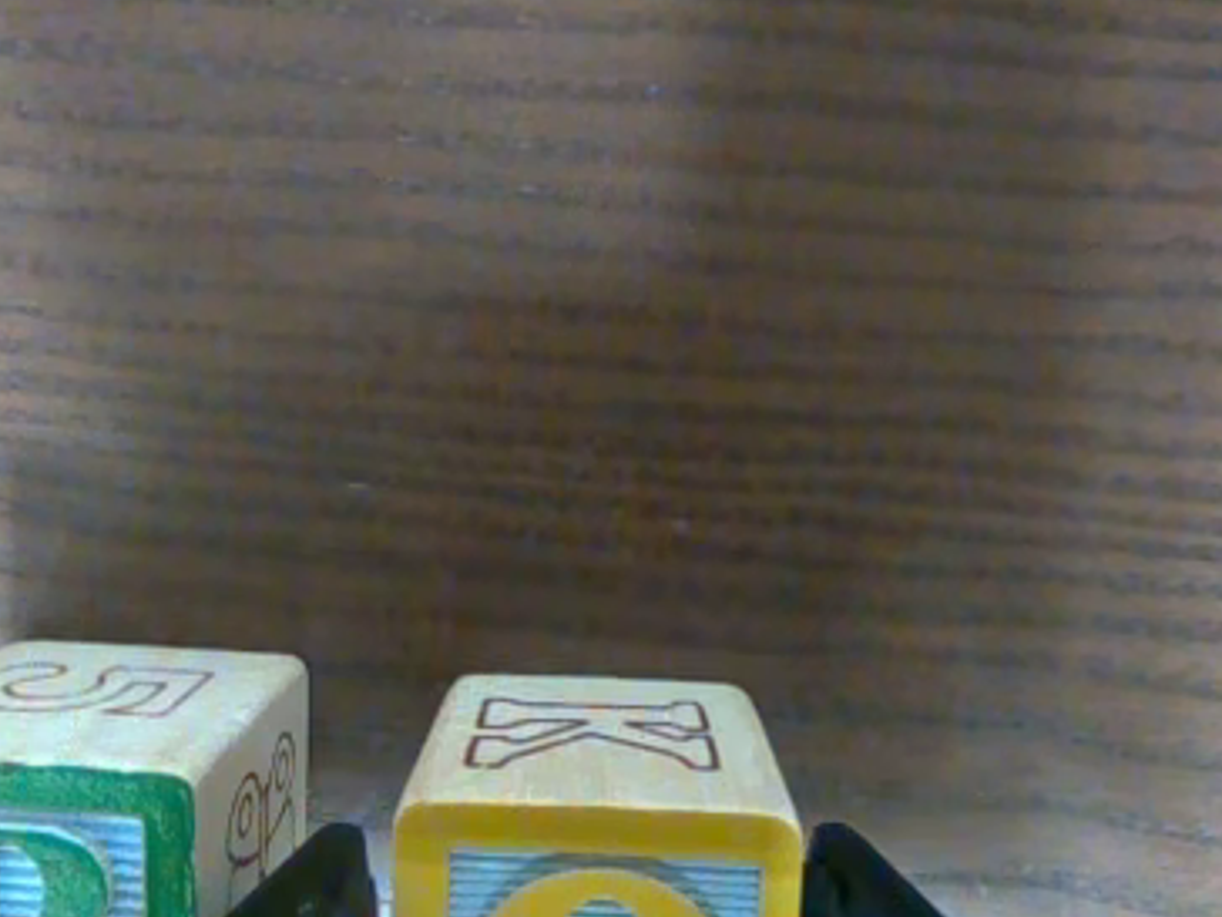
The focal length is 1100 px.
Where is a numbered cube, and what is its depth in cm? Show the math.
Location: (599, 838)
Edge pixels: (393, 888), (796, 898)
Apparent size = sqrt((796 - 393)^2 + (898 - 888)^2) = 403 px
Real size: about 2.9 cm
Distance from the camera = focal length * real size / apparent size = 1100 * 2.9 / 403 = 7.9 cm
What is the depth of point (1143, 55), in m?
0.097
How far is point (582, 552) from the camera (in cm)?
10.5
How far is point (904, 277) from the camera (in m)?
0.100
